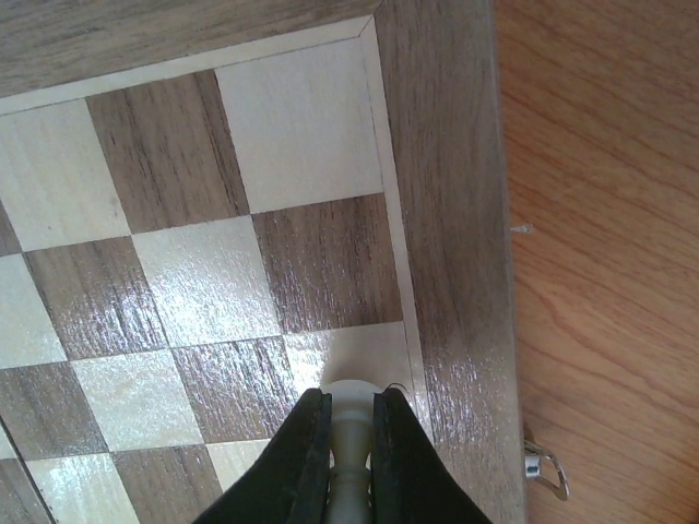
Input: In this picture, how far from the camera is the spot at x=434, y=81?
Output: Looks like 83 mm.
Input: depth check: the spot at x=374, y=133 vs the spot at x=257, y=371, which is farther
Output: The spot at x=257, y=371 lies farther out.
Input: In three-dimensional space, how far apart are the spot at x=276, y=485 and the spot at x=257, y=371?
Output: approx 57 mm
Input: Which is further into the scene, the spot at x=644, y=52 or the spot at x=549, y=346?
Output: I think the spot at x=549, y=346.
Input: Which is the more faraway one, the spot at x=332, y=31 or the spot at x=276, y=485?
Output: Probably the spot at x=332, y=31.
